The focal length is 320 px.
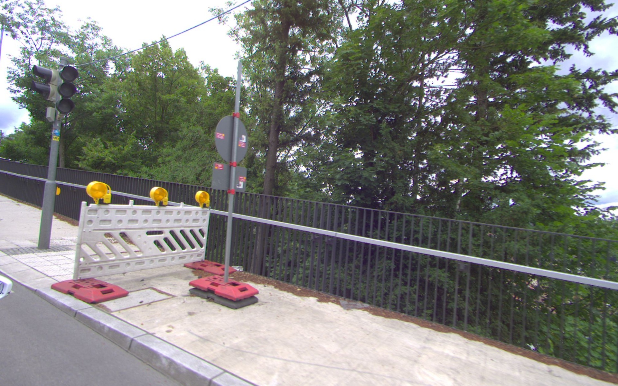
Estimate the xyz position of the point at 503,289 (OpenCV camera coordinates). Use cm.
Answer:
(401, 175, 659)

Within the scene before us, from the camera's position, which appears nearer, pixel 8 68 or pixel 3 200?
pixel 3 200

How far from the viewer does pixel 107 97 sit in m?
16.9

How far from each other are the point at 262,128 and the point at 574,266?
8658 mm

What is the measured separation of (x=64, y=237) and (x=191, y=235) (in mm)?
3113

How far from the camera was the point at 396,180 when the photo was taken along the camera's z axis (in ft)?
23.1

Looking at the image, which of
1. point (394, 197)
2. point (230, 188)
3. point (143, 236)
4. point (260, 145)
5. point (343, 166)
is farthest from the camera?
point (260, 145)

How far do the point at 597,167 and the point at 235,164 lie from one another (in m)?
8.25

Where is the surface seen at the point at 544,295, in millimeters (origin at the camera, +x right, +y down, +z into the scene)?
(5332, 2064, 7244)

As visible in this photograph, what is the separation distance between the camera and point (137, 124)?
66.9 feet

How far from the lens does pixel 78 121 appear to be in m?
21.2

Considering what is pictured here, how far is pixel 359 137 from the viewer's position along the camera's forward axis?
864cm

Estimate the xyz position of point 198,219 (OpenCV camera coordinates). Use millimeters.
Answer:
(-1962, 304, 5545)

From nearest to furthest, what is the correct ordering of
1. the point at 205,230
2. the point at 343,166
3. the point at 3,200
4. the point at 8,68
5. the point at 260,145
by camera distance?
the point at 205,230, the point at 343,166, the point at 260,145, the point at 3,200, the point at 8,68

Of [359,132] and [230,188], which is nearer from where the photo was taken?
[230,188]

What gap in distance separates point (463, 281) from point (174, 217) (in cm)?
556

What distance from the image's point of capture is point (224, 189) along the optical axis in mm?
4133

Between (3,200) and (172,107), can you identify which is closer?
(3,200)

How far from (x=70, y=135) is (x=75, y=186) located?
14572mm

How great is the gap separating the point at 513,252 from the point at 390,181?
278 centimetres

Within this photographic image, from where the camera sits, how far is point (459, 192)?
23.3 feet

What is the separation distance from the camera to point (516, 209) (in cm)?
613

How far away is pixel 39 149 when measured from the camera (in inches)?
905
